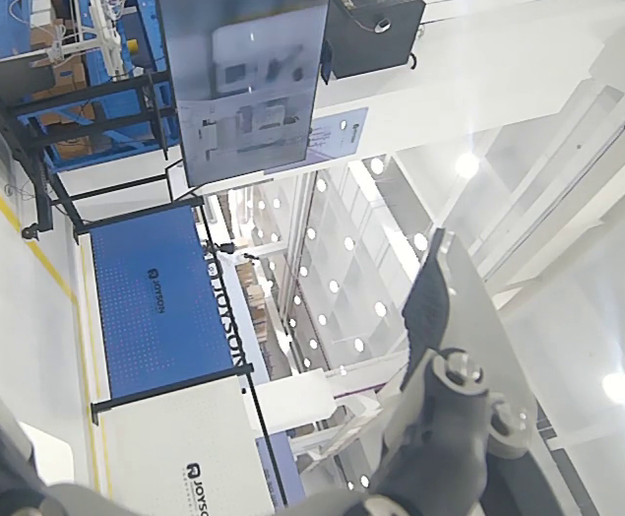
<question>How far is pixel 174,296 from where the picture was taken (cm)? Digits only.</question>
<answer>357</answer>
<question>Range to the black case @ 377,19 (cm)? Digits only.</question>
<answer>323</answer>
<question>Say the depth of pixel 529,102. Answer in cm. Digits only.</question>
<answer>441</answer>
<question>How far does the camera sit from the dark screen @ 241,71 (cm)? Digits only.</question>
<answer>243</answer>
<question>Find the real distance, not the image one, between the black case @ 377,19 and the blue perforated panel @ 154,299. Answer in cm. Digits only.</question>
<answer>259</answer>
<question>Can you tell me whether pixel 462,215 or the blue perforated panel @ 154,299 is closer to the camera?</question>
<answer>blue perforated panel @ 154,299</answer>
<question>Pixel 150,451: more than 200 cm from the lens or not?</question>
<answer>Yes</answer>
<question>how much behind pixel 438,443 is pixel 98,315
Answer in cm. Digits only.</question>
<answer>337</answer>
